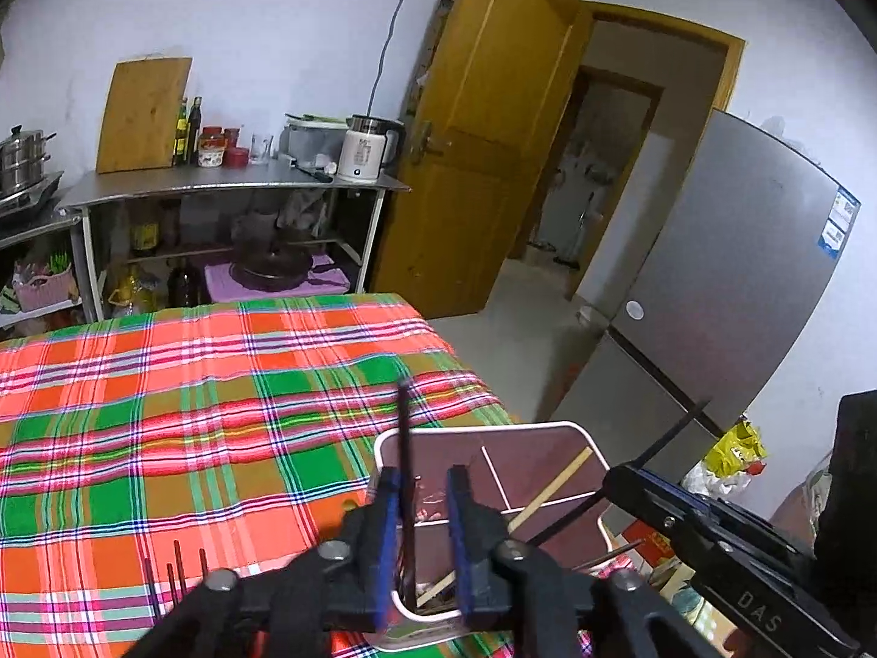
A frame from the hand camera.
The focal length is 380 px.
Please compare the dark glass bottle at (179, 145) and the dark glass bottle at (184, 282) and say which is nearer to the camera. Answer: dark glass bottle at (179, 145)
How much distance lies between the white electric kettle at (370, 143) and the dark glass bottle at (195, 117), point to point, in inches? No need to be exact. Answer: 27
